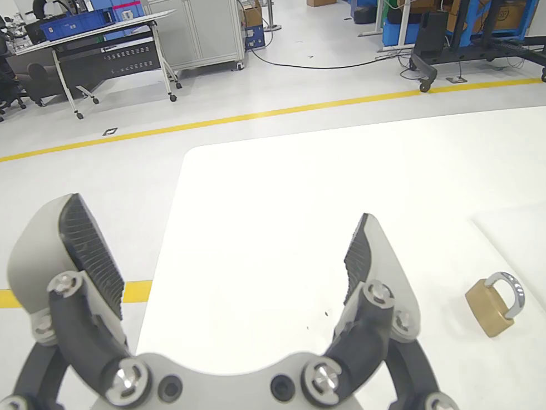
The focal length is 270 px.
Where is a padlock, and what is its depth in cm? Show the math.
Pixel: (491, 304)
Edges: (484, 279), (512, 324)
Size in pixels = sqrt((512 - 484)**2 + (324 - 279)**2) = 53 px
True size ~ 4.2 cm
Depth = focal length * true size / size in pixels = 270 * 4.2 / 53 = 21.4 cm
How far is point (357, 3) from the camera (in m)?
3.80
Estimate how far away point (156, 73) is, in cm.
336.4
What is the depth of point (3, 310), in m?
1.19
